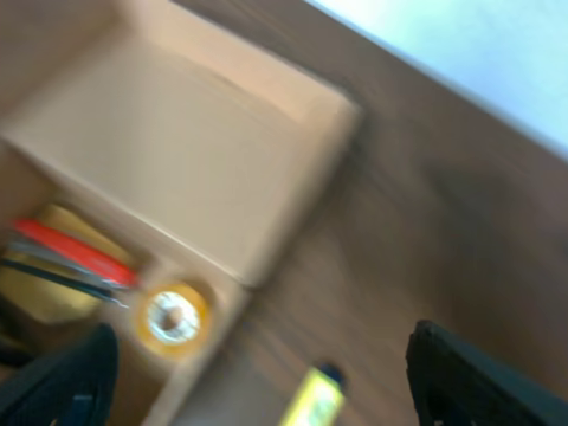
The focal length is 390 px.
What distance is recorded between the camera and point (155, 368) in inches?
11.76

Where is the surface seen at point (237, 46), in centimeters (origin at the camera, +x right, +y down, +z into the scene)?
(-3.5, -12.3, 28.2)

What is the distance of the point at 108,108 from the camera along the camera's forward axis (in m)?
0.262

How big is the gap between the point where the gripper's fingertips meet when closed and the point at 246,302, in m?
0.234

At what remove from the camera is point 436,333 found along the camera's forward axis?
0.279 ft

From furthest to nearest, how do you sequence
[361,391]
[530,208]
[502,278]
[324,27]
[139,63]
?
1. [324,27]
2. [530,208]
3. [502,278]
4. [361,391]
5. [139,63]

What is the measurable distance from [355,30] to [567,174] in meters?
0.263

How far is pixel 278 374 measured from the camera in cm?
31.1

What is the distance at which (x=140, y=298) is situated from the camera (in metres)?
0.311

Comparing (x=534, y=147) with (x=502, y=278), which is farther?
(x=534, y=147)

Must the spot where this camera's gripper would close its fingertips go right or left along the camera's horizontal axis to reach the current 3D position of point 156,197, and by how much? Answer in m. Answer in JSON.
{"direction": "left", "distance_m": 0.075}

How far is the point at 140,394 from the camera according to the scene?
292 millimetres

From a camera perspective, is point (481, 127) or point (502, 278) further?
point (481, 127)

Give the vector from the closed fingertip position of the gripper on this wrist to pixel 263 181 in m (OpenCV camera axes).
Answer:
(-0.008, -0.056, 0.168)

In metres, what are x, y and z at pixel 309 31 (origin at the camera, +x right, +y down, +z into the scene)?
(0.027, -0.197, 0.417)

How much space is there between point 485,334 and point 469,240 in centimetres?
8.3

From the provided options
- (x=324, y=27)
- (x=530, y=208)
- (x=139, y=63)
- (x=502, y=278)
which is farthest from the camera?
(x=324, y=27)

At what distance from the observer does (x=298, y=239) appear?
0.347 m

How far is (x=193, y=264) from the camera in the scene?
277 millimetres

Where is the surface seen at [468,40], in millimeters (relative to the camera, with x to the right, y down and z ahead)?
(179, -169, 385)

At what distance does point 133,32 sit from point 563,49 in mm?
372

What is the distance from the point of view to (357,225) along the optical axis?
1.173 ft

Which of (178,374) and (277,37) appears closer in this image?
(178,374)

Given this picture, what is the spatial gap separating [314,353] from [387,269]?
98 millimetres

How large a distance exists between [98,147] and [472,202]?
0.333m

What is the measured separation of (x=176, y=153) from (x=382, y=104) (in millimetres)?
235

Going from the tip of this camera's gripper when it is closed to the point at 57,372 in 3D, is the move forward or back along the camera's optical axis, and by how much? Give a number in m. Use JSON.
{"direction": "back", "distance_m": 0.027}
